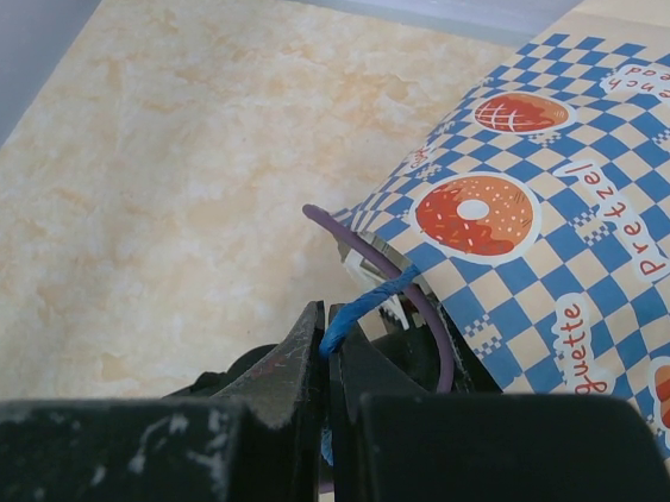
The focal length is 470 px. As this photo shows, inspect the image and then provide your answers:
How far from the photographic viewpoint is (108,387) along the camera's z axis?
45.5cm

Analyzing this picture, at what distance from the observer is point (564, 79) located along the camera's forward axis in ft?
0.805

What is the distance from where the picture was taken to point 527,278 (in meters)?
0.167

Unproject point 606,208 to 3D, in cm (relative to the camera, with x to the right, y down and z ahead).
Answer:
(10.5, -1.6, 17.8)

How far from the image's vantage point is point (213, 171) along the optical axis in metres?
0.505

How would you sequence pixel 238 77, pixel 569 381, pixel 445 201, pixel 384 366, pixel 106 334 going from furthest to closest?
pixel 238 77, pixel 106 334, pixel 445 201, pixel 569 381, pixel 384 366

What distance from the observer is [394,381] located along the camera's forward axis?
0.273 ft

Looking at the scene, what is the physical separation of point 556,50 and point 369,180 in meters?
0.214

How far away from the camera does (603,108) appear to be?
215 millimetres

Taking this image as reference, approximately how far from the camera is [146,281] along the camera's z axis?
48.2 cm

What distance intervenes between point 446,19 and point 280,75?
0.191m

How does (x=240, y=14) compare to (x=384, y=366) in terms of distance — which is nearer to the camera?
(x=384, y=366)

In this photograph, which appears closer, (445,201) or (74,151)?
(445,201)

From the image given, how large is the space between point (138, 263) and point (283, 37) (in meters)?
0.305

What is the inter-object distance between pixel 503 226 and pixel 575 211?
29 millimetres

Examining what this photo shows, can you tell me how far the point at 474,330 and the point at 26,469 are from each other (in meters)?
0.149

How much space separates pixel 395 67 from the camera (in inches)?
19.24

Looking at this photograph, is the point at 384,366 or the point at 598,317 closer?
the point at 384,366

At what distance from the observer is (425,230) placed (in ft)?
0.601

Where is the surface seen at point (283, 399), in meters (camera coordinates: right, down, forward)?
(-0.008, 0.024, 0.075)

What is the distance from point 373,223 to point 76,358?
1.344 feet

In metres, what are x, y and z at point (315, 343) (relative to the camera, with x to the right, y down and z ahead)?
(-0.004, 0.021, 0.106)

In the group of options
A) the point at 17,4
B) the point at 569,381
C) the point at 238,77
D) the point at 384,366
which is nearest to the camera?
the point at 384,366
